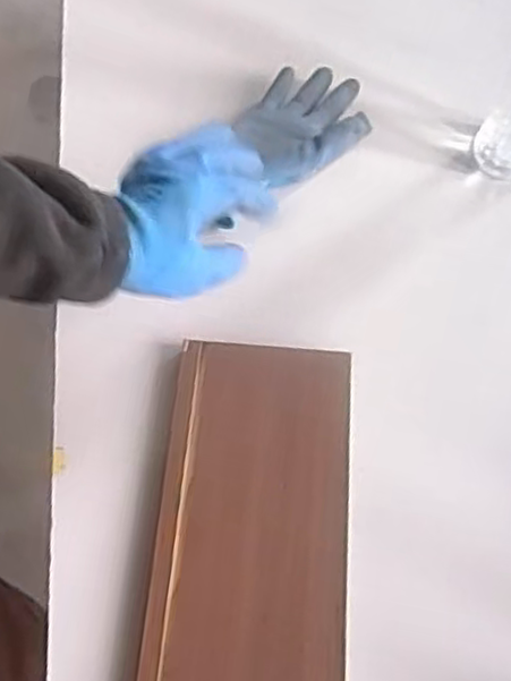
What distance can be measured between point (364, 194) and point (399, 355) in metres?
0.18

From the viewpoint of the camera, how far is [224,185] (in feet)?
1.78

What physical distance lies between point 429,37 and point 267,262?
37.0 centimetres

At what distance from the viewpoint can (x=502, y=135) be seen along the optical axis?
76.3 centimetres

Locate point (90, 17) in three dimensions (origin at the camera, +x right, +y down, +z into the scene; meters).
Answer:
(-0.188, -0.367, 0.895)

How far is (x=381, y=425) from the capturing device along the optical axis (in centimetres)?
62.3

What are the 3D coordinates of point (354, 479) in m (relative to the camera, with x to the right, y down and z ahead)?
(0.079, 0.112, 0.608)

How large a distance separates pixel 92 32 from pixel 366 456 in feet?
1.89

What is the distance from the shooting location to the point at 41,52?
6.794ft

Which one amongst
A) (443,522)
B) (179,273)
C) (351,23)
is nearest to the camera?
(179,273)

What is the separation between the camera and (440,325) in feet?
2.22

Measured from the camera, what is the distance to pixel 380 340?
0.66 m

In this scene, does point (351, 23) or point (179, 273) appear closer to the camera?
point (179, 273)

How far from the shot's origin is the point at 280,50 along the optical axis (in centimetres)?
85.2

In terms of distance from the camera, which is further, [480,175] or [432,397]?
[480,175]

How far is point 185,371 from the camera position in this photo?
2.099 ft

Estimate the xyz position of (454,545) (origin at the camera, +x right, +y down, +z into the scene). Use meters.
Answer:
(0.152, 0.157, 0.580)

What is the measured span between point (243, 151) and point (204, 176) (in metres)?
0.07

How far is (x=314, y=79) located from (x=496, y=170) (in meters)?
0.21

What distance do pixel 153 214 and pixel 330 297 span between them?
22.3 centimetres

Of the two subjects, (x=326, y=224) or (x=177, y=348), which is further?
(x=326, y=224)

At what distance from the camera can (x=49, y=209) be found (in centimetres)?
45.6

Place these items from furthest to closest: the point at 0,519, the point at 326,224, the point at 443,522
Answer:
1. the point at 0,519
2. the point at 326,224
3. the point at 443,522
